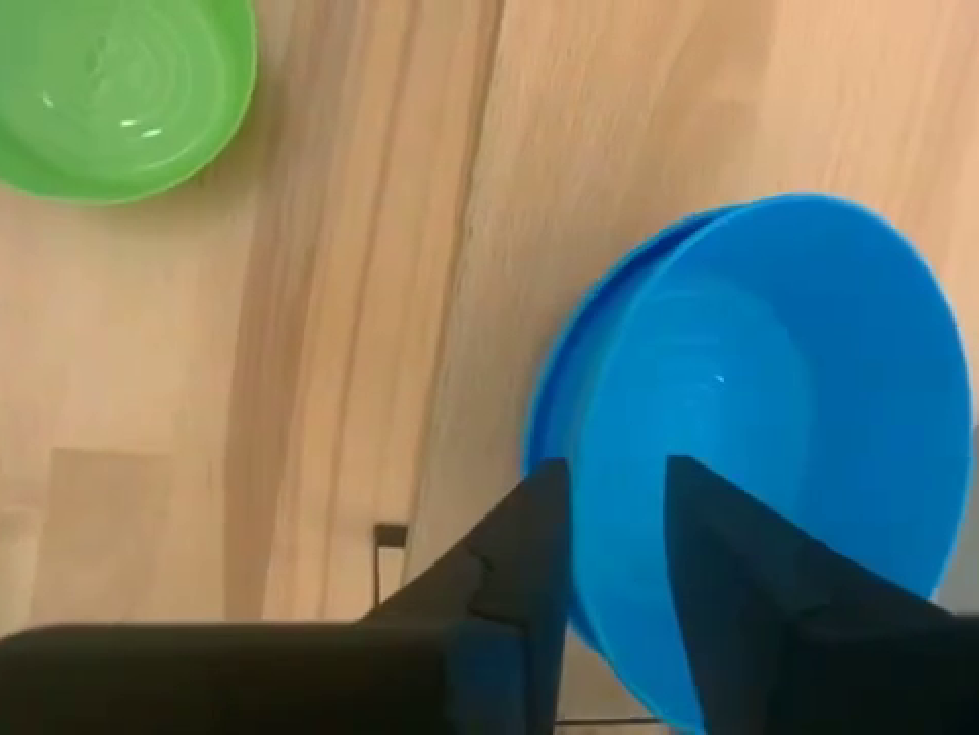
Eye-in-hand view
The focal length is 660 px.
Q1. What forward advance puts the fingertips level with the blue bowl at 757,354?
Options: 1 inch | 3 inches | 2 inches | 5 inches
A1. 3 inches

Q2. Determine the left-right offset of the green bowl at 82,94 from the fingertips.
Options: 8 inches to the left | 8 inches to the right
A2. 8 inches to the left

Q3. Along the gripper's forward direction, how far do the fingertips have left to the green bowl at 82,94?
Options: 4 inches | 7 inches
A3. 7 inches

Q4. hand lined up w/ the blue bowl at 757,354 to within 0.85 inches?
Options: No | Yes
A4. No

